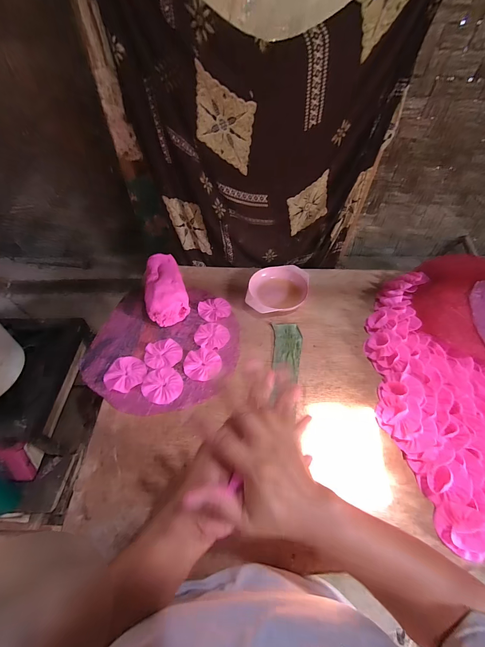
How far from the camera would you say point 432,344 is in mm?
602

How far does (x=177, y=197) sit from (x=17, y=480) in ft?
2.316

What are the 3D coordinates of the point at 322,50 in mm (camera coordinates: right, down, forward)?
(133, -449, 471)

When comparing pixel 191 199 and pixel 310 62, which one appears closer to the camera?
pixel 310 62

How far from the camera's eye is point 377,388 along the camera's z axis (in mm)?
590

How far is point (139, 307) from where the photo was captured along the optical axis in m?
0.686

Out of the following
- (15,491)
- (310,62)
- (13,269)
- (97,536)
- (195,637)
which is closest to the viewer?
(195,637)

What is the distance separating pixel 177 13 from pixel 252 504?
654mm

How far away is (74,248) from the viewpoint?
3.279ft

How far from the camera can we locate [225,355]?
60.8 cm

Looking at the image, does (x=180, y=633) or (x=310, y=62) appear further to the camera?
(x=310, y=62)

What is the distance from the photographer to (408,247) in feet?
3.108

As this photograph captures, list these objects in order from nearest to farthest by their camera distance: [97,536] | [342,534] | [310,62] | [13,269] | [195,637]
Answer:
[195,637] < [342,534] < [97,536] < [310,62] < [13,269]

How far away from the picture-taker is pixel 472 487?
1.450ft

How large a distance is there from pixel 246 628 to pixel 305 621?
50 millimetres

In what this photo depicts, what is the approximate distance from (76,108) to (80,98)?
29mm

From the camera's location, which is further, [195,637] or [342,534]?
[342,534]

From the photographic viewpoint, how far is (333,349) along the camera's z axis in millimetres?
656

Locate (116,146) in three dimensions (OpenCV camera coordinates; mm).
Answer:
(-275, -386, 622)

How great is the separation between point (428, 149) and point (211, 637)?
3.243ft

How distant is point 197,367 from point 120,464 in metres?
0.215

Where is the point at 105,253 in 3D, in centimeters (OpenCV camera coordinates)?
(-44.5, -22.9, 92.9)

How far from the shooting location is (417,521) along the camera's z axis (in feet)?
1.456
